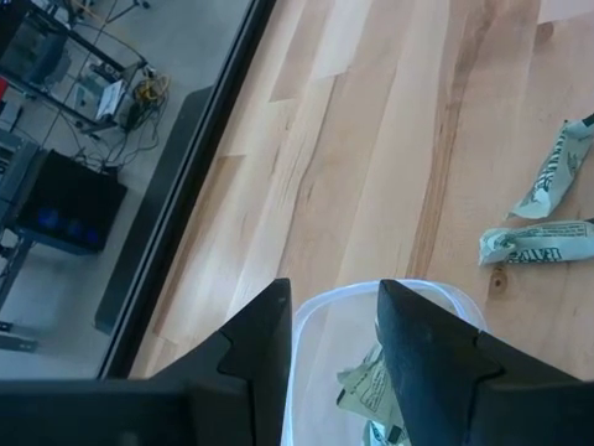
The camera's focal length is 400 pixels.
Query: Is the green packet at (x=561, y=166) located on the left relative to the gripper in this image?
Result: no
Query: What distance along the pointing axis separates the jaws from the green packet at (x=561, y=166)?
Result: 0.079 metres.
